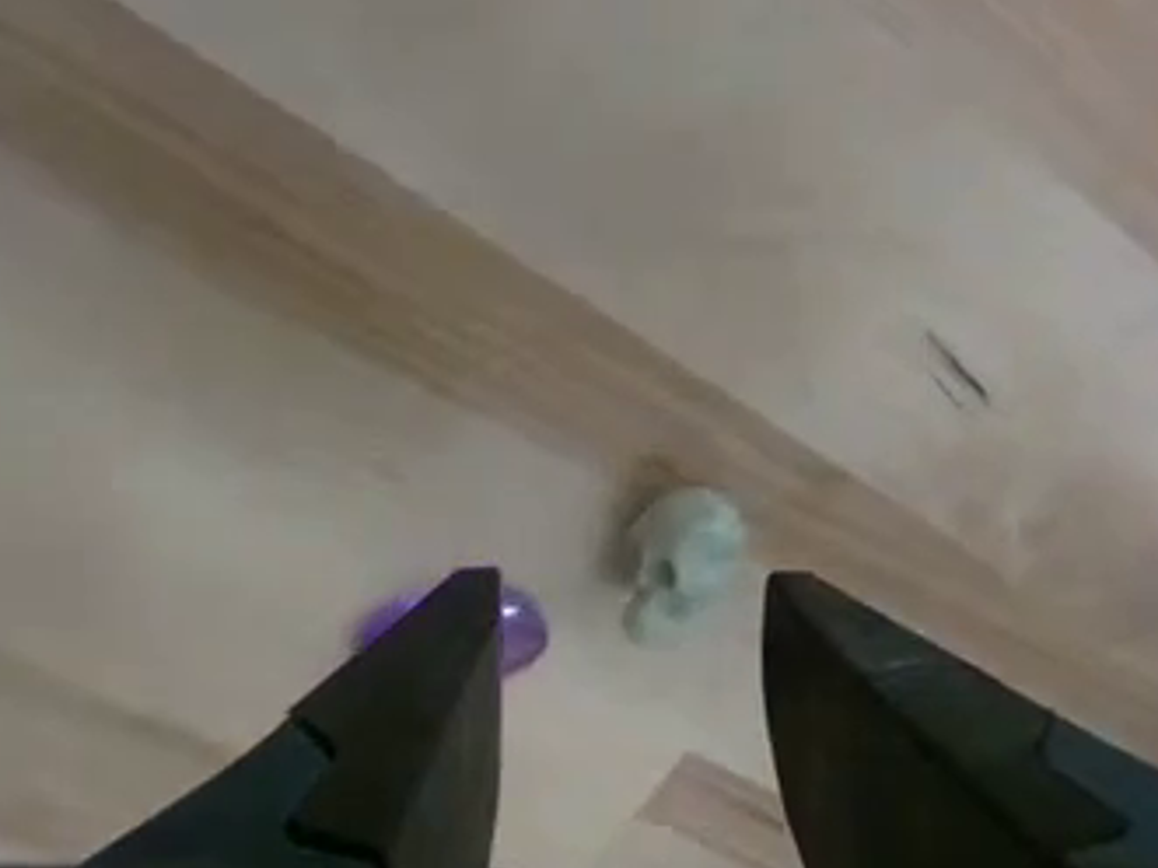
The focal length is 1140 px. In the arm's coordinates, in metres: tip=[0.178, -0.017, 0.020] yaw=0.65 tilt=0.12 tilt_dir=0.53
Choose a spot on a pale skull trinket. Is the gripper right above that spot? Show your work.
Pale skull trinket: pixel (683, 561)
Spot straight below the gripper: (607, 495)
Gap right in the picture ≈ 0.011 m
Gap up in the picture ≈ -0.009 m
Picture right, in the arm's axes = (cos(yaw), sin(yaw)) = (cos(0.65), sin(0.65)) = (0.796, 0.605)
Picture up, in the arm's axes = (-sin(yaw), cos(yaw)) = (-0.605, 0.796)
Move = gap right × picture right + gap up × picture up = 0.011 × (0.796, 0.605) + (-0.009) × (-0.605, 0.796) = (0.014, -0.001) m
New position = tip + move = (0.178, -0.017) + (0.014, -0.001) = (0.192, -0.018) m
Distance to move = √(0.014² + (-0.001)²) = 0.014 m
Lined up (within 0.02 m)? 0.014 < 0.02, so yes
